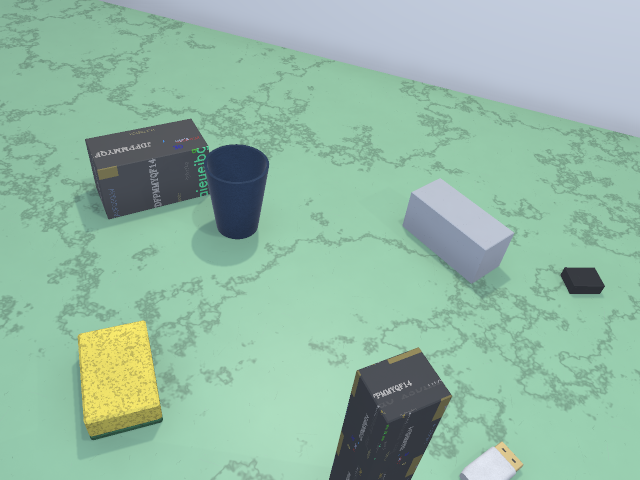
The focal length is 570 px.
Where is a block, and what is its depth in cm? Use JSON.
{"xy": [582, 280], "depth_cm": 63.7}
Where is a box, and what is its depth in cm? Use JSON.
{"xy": [457, 229], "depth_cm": 62.0}
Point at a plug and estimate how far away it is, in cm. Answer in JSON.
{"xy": [493, 465], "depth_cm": 47.8}
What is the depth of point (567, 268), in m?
0.649
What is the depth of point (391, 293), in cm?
61.7
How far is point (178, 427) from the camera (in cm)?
48.7
